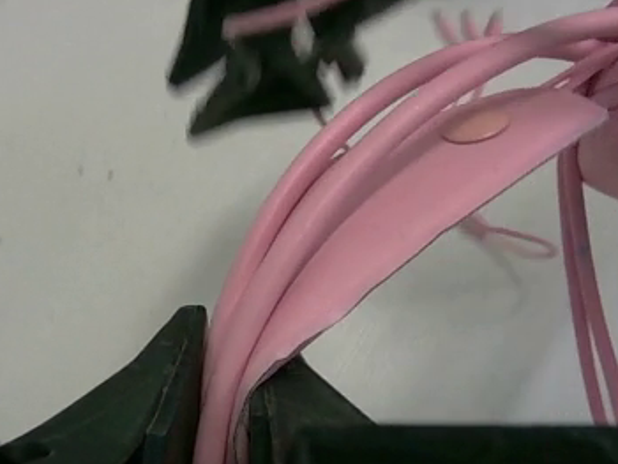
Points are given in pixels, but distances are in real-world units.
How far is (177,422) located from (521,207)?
52.6 cm

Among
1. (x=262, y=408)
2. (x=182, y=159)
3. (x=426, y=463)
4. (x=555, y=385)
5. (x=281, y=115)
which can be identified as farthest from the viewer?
(x=182, y=159)

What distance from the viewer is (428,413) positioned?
0.528 m

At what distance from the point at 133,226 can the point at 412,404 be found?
0.266m

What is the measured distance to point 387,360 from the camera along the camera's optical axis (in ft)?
1.769

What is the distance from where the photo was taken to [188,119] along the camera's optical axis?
0.597 m

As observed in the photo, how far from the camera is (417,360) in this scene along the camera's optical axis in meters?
0.539

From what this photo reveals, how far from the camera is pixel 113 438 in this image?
7.6 centimetres

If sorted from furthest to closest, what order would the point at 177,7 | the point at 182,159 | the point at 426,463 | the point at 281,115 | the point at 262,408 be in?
the point at 177,7
the point at 182,159
the point at 281,115
the point at 262,408
the point at 426,463

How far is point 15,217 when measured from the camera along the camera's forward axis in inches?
22.39

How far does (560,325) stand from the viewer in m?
0.549

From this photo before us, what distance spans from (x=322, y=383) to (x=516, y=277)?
489 mm

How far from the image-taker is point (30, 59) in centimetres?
61.4

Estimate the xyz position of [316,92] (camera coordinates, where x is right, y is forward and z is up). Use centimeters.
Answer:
(0.3, 32.4, 6.5)

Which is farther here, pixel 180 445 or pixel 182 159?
pixel 182 159

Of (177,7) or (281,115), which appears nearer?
(281,115)

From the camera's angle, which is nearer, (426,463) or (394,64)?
(426,463)

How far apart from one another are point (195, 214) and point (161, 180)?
43mm

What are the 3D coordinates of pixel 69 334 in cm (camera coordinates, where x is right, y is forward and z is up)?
(-19.3, 54.0, -8.2)

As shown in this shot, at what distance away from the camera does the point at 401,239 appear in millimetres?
107

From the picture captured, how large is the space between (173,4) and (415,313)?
0.354m

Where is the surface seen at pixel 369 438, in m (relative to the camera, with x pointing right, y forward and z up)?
(0.003, 0.034, -0.010)

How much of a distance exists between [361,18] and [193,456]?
0.230m
